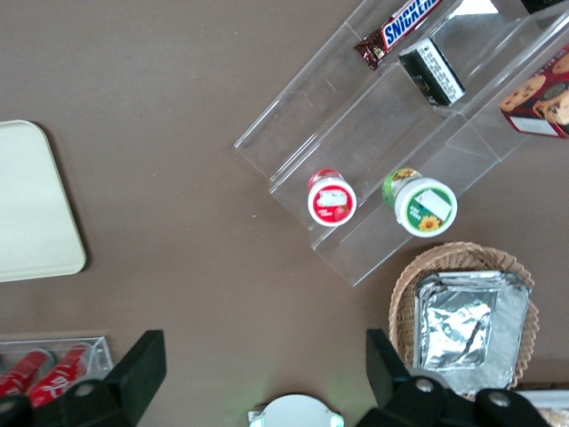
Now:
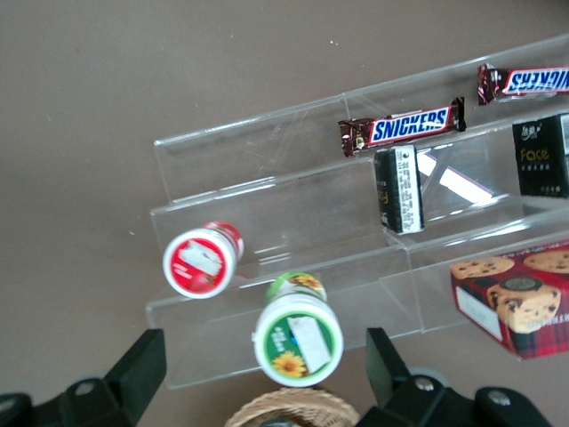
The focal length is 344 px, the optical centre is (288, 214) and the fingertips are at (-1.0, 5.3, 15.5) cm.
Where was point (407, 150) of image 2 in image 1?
[425, 44]
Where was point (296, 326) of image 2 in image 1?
[421, 200]
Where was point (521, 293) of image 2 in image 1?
[557, 97]
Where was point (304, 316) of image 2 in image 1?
[423, 191]
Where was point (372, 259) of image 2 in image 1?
[440, 133]
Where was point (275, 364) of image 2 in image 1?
[420, 228]
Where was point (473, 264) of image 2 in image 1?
[515, 94]
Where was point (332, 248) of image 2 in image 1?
[405, 142]
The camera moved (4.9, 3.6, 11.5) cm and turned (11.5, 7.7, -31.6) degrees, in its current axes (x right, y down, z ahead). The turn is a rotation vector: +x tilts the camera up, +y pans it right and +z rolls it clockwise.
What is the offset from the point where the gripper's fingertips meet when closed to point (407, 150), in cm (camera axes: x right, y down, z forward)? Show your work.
Match in image 1: (425, 44)
Lens distortion: small
Corrected for the turn = (425, 44) rotated by (-11.5, -7.7, 31.6) degrees = (414, 199)
Parallax in y = 199 − 150 = 49 px
Pixels from centre = 199 − 214 = -15 px
Depth = (focal length × move down − pixels from centre × move ahead) / parallax = (344 × 3.6 − (-15) × 11.5) / 49 = (1238.4 − (-172.5)) / 49 = 1410.9 / 49 = 28.8 cm
Right of the camera = (x − centre x) × depth / focal length = (407 − 288) × 28.8 / 344 = 10.0 cm
Down from the camera = (y − centre y) × depth / focal length = (150 − 214) × 28.8 / 344 = -5.4 cm
Offset = (right, down, depth) − fingertips = (10.0, -5.4, 28.8) − (-1.0, 5.3, 15.5) = (11.0, -10.7, 13.3) cm
Between the fingers? no
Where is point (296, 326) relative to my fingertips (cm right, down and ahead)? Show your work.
Match in image 1: (421, 200)
Lens distortion: small
Corrected for the turn = (421, 200) rotated by (-11.5, -7.7, 31.6) degrees = (345, 325)
Parallax in x = 345 − 296 = 49 px
Pixels from centre = 345 − 288 = 57 px
Depth = (focal length × move right − pixels from centre × move ahead) / parallax = (344 × 4.9 − 57 × 11.5) / 49 = (1685.6 − 655.5) / 49 = 1030.1 / 49 = 21.0 cm
Right of the camera = (x − centre x) × depth / focal length = (296 − 288) × 21.0 / 344 = 0.5 cm
Down from the camera = (y − centre y) × depth / focal length = (326 − 214) × 21.0 / 344 = 6.8 cm
Offset = (right, down, depth) − fingertips = (0.5, 6.8, 21.0) − (-1.0, 5.3, 15.5) = (1.5, 1.5, 5.5) cm
Between the fingers? no
